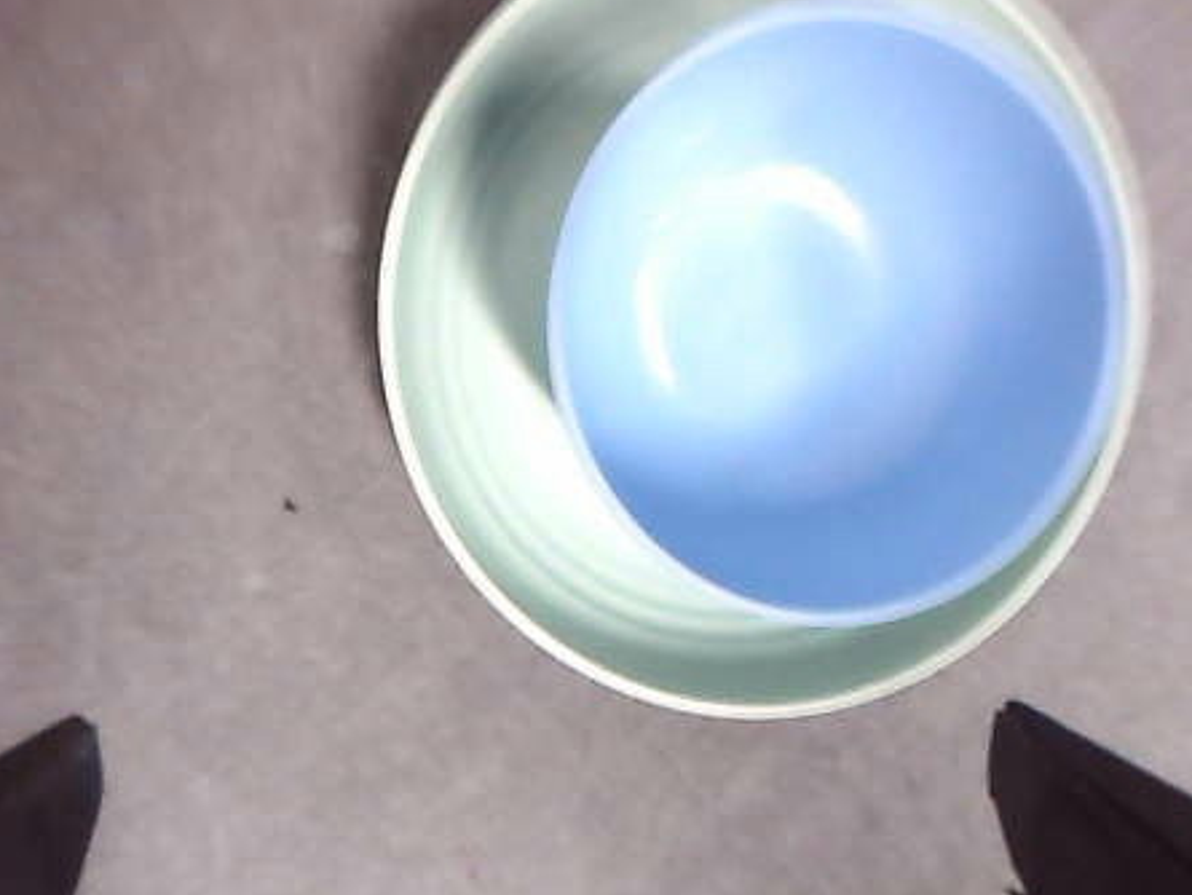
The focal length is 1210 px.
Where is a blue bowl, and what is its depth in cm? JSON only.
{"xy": [837, 296], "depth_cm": 33.1}
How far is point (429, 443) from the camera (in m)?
0.297
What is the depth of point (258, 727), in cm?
31.1
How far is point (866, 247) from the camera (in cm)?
32.8
